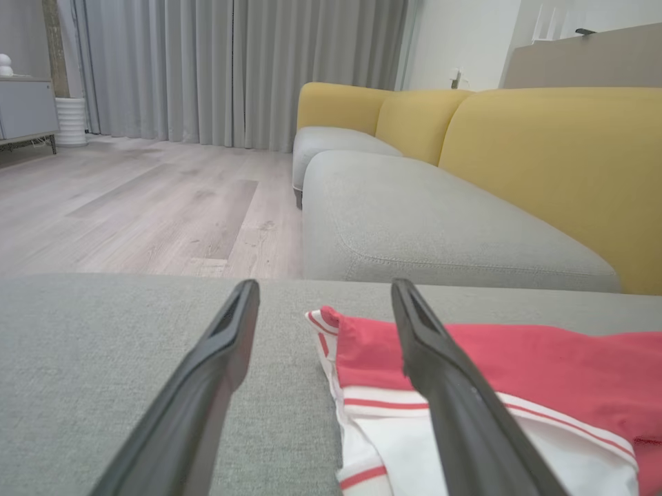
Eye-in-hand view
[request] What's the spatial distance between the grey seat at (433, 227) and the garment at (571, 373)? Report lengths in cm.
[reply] 42.0
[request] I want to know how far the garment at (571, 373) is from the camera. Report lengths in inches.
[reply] 8.8
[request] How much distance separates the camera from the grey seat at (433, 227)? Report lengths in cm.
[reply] 62.5
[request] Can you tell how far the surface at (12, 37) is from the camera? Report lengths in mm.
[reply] 2211
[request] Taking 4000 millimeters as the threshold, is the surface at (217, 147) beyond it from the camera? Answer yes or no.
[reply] no
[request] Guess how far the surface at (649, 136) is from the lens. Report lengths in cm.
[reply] 65.3
